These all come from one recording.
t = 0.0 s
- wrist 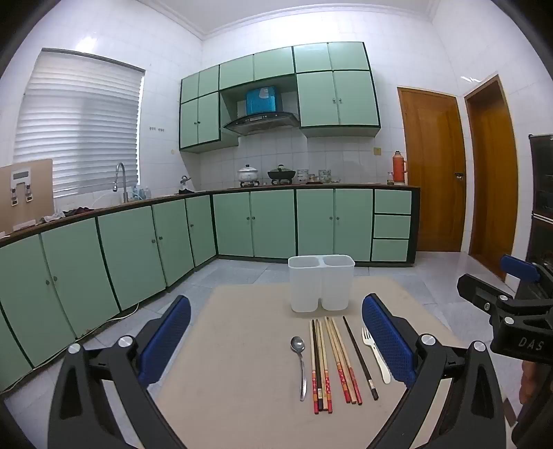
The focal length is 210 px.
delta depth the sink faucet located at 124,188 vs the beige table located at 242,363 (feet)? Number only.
3.9
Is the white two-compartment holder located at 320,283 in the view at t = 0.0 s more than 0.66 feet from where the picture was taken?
yes
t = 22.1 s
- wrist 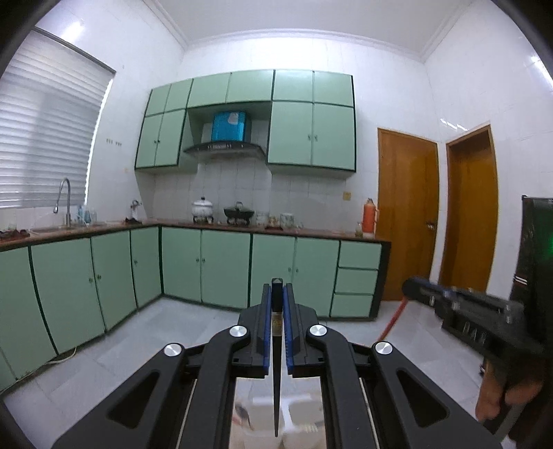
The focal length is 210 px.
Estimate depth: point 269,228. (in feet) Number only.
6.0
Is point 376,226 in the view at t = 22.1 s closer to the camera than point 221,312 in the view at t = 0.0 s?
no
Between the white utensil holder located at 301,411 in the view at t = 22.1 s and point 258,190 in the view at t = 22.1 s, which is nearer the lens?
white utensil holder located at 301,411 in the view at t = 22.1 s
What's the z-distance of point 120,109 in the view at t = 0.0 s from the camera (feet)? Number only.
4.5
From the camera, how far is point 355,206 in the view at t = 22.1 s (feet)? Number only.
7.0
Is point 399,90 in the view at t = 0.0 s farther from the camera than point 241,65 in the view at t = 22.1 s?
no
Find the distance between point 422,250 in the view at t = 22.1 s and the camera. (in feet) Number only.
6.9
